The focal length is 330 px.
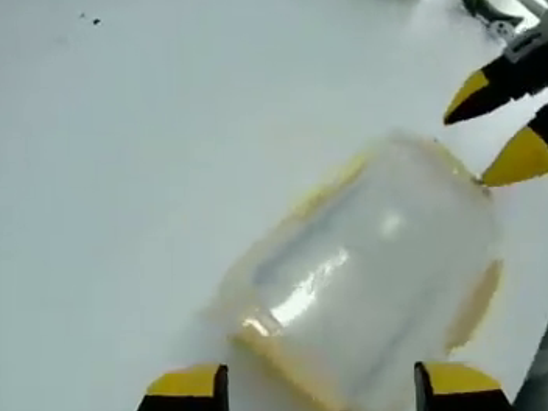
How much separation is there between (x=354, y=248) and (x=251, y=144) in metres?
0.117

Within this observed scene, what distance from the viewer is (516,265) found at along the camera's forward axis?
0.870 ft

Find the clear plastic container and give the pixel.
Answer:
[361,282]

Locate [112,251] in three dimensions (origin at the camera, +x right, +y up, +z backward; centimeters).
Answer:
(-11.0, -3.0, -20.3)

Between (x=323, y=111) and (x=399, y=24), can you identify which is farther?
(x=399, y=24)

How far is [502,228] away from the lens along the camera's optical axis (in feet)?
0.933

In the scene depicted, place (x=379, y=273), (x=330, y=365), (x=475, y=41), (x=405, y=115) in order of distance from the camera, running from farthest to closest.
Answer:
(x=475, y=41), (x=405, y=115), (x=379, y=273), (x=330, y=365)

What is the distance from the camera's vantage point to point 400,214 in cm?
26.4

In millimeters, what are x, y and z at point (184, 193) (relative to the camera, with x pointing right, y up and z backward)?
(-65, 9, -235)

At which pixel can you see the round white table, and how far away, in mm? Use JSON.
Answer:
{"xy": [97, 150], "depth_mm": 237}

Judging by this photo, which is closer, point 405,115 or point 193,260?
point 193,260

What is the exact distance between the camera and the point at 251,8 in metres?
0.378

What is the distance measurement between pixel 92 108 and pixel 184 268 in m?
0.171

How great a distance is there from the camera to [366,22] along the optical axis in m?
0.424

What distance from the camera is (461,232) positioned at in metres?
0.269

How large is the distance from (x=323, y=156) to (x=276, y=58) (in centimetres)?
13.5

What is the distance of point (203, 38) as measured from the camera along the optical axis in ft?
1.076

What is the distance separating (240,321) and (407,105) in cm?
29.0

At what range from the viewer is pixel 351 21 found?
414mm
